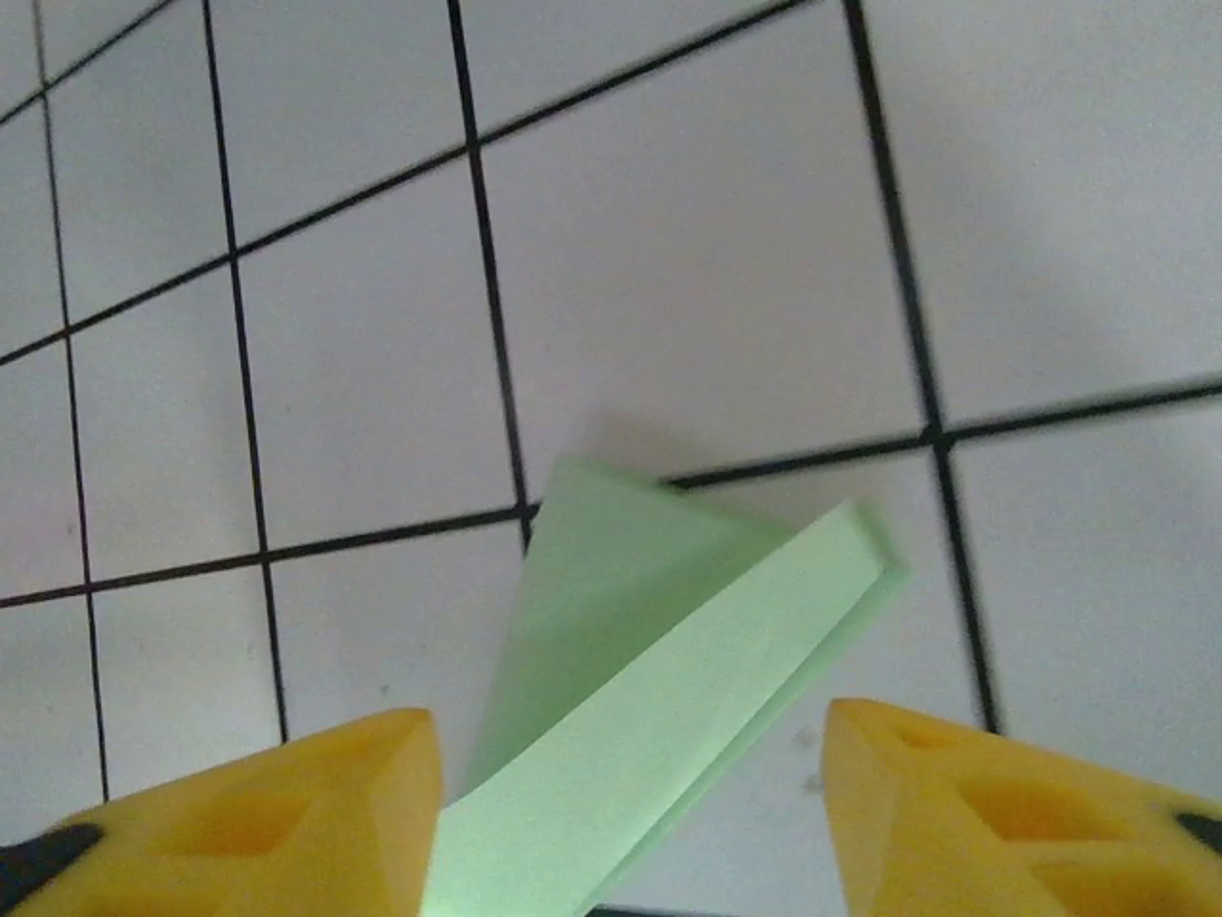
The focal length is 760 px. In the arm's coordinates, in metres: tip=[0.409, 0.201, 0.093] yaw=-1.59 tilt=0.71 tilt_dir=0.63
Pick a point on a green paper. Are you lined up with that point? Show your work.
Green paper: pixel (676, 619)
Going straight down, the gripper lands at: (793, 650)
Offset right in the image ≈ -0.027 m
Offset up in the image ≈ 0.005 m
Image right, in the arm's axes = (cos(yaw), sin(yaw)) = (cos(-1.59), sin(-1.59)) = (-0.019, -1.000)
Image up, in the arm's axes = (-sin(yaw), cos(yaw)) = (1.000, -0.019)
Move = offset right * image right + offset up * image up = -0.027 * (-0.019, -1.000) + 0.005 * (1.000, -0.019) = (0.006, 0.027) m
New position = tip + move = (0.409, 0.201) + (0.006, 0.027) = (0.415, 0.228) m
Distance to move = sqrt(0.006^2 + 0.027^2) = 0.028 m
Lined up (within 0.02 m)? 0.028 >= 0.02, so no
